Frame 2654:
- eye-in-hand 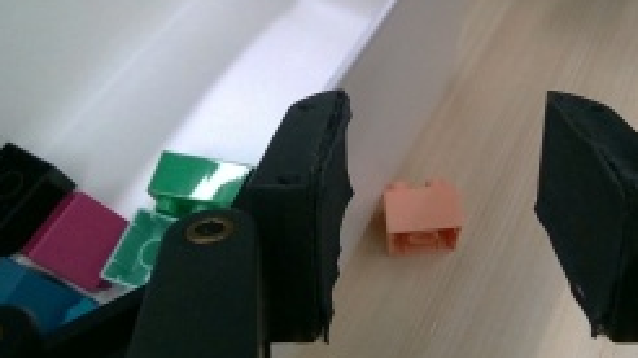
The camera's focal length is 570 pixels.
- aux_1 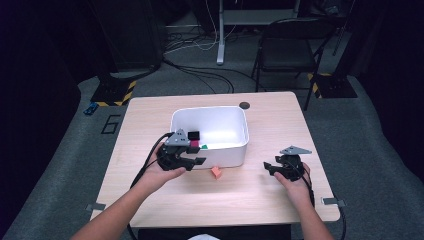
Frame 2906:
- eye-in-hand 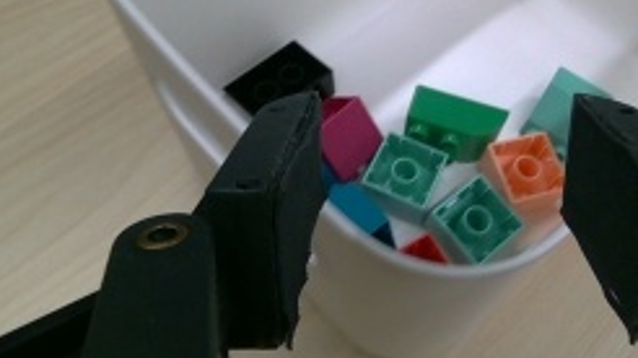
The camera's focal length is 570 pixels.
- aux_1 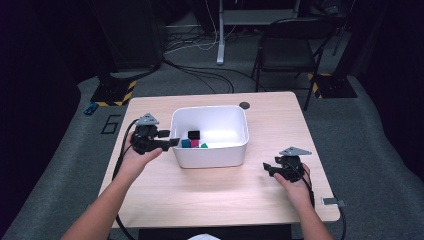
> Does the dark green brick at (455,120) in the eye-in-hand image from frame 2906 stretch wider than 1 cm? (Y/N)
Y
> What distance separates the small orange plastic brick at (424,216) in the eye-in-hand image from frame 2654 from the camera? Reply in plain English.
Around 23.9 cm.
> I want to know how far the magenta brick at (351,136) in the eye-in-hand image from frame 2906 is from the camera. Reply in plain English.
27.1 cm, roughly.
